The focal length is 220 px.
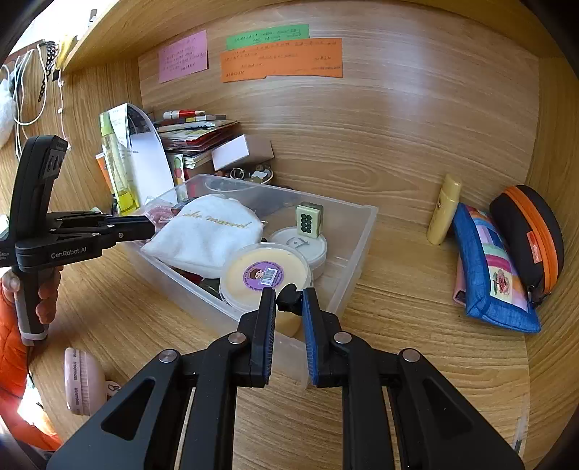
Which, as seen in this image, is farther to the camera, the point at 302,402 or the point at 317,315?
the point at 302,402

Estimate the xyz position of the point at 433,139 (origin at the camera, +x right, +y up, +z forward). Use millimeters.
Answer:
(200, 137, 232)

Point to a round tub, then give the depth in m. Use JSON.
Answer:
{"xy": [266, 275], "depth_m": 0.154}

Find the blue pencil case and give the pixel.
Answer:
[492, 275]

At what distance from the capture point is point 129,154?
321mm

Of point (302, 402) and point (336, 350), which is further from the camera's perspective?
point (302, 402)

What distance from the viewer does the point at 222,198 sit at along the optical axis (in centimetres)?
20.7

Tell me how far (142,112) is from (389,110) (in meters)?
0.334

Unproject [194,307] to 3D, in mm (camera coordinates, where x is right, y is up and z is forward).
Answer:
(-83, -61, 185)

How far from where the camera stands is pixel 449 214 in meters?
0.232

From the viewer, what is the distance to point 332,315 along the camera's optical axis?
0.310 ft

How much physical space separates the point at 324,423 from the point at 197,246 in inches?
6.74

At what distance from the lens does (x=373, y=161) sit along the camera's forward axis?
293 mm

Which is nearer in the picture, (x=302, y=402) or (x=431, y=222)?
(x=302, y=402)

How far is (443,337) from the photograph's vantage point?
0.537 ft

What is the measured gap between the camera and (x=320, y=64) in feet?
0.779

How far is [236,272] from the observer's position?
0.519ft

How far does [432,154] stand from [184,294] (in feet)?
1.120

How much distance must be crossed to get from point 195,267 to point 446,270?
286mm
